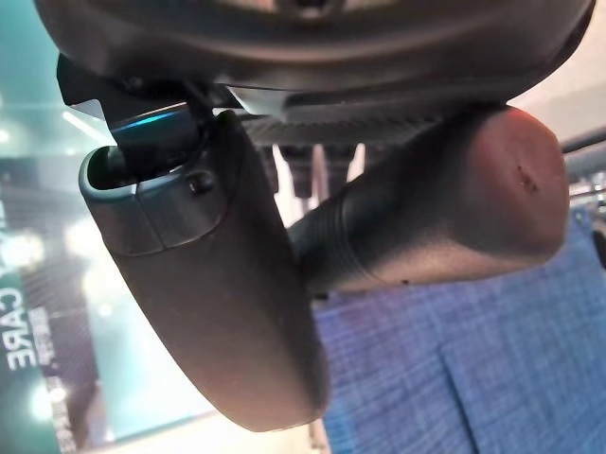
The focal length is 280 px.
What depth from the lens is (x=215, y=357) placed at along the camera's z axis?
0.071 meters

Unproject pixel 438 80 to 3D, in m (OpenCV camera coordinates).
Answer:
(0.024, -0.027, 0.049)

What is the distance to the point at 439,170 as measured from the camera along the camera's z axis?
5.2cm

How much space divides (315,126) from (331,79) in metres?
0.023

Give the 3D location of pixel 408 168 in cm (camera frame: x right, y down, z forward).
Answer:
(2.1, -1.4, 5.7)

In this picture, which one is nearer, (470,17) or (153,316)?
(470,17)

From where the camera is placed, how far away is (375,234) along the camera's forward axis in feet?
0.203

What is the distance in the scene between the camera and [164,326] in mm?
65

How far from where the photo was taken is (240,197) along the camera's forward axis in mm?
57

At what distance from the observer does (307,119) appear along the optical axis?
0.200 ft

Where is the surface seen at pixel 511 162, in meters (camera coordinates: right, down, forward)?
(0.037, -0.013, 0.051)

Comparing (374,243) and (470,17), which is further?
(374,243)

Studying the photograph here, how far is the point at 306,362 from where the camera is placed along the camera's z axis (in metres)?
0.078

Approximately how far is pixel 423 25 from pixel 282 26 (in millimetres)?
20

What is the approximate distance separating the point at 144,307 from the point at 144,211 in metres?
0.023

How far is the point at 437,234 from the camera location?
5.2cm

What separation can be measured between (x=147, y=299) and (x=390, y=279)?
53 mm

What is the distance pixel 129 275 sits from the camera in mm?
58

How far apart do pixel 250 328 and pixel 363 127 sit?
5.5 cm
